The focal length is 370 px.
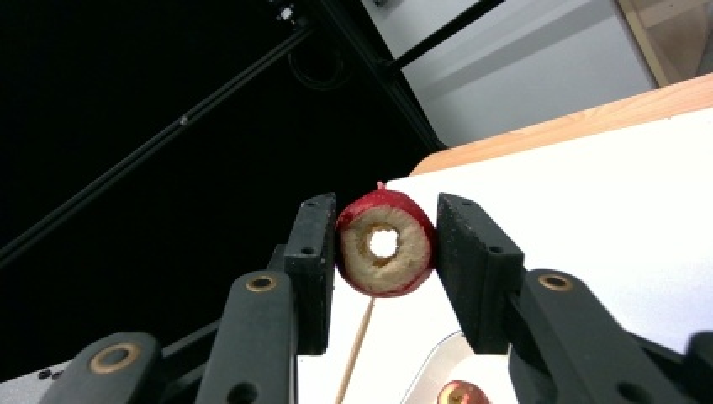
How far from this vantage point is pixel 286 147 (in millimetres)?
1539

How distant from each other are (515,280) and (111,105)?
142.3 cm

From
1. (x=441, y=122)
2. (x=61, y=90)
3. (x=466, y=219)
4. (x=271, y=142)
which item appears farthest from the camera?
(x=441, y=122)

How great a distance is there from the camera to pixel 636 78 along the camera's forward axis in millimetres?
1389

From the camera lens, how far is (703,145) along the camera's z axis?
26.1 cm

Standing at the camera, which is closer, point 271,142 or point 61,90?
point 61,90

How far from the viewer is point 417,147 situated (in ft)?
6.132

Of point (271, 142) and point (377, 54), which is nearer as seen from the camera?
point (271, 142)

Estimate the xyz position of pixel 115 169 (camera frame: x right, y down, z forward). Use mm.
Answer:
(-769, -109, 1163)

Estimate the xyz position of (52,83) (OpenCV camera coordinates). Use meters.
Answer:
(-0.918, -0.364, 1.101)

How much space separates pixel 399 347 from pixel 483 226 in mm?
259

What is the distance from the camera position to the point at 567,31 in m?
1.432

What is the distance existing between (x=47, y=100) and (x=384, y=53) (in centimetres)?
131.5

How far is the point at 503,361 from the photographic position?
230mm

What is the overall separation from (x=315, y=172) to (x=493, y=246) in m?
1.561

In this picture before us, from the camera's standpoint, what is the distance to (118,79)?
3.925ft

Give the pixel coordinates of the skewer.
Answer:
(357, 345)

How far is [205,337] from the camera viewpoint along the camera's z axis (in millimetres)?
65
